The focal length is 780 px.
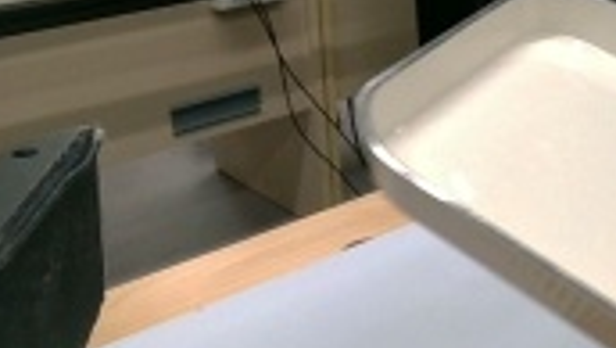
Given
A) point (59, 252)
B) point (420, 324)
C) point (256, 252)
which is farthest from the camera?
point (256, 252)

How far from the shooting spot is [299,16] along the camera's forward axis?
160.3 centimetres

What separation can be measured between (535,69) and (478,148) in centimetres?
5.3

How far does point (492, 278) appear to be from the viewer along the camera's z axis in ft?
1.589

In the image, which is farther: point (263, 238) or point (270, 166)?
point (270, 166)

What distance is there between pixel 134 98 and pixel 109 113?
5.5 cm

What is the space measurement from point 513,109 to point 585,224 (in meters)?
0.048

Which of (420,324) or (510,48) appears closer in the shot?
(510,48)

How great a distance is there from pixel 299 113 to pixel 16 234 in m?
1.635

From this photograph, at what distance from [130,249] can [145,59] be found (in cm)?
59.1

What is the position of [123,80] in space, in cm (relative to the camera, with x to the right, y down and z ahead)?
(-35.0, -17.7, 145.9)

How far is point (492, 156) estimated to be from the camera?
0.804 ft

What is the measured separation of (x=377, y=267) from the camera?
1.666 ft

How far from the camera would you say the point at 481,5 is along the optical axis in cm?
141.2

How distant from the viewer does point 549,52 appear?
290 mm

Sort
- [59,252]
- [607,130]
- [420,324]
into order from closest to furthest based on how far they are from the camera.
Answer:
[59,252]
[607,130]
[420,324]

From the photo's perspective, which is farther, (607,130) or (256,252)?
(256,252)

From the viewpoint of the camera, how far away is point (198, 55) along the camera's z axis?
1524mm

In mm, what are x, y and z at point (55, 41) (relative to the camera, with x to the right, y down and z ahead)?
(-450, -236, 1359)

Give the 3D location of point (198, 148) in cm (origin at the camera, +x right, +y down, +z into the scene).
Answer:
(-34.6, -8.1, 244.9)

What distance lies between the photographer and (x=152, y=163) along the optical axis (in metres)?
2.402

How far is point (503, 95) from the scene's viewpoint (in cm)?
26.6

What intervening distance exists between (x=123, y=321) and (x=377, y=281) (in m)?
0.165
